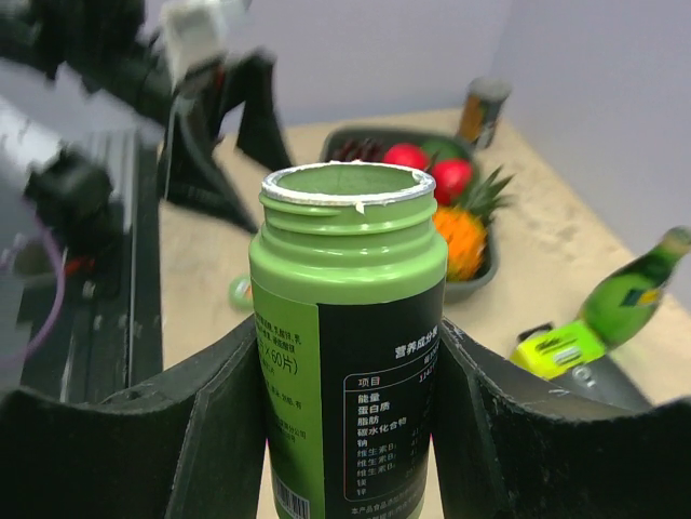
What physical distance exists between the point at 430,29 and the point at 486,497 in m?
0.90

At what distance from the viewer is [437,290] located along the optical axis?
3.84 inches

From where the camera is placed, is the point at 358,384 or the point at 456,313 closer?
the point at 358,384

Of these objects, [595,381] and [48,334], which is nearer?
[595,381]

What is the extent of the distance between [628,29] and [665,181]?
8.91 inches

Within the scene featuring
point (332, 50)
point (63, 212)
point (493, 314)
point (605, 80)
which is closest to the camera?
point (63, 212)

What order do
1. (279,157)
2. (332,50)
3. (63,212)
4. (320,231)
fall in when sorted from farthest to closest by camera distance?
(332,50) > (63,212) > (279,157) > (320,231)

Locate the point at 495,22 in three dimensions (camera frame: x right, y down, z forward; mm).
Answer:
(283, -489, 844)

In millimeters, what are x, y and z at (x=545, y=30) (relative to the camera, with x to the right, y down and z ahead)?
(346, -424, 759)

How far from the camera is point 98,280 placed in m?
0.56

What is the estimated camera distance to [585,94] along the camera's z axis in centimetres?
70.1

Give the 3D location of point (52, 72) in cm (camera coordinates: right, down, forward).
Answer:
(-24.9, -15.9, 34.6)

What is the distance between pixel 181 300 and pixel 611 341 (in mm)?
549

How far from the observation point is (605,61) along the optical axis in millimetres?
656

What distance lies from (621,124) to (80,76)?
0.71 meters

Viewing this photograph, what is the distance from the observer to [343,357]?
0.09 metres

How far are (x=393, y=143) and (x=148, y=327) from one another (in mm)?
494

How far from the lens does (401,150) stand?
679 mm

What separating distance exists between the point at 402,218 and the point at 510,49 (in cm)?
93.7

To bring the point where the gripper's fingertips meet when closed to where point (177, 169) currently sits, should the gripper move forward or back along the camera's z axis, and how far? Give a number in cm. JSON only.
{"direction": "forward", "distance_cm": 18.4}

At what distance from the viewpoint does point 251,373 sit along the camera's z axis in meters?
0.10

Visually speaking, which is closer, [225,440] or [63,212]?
[225,440]

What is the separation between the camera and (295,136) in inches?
32.48

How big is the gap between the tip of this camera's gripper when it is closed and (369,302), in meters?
0.06

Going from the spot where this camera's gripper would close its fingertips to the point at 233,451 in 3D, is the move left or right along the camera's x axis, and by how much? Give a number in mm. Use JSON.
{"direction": "left", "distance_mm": 24}

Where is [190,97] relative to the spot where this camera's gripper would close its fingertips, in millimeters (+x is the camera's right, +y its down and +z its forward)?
(-117, -139, 155)

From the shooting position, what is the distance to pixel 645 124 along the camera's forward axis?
0.61 metres
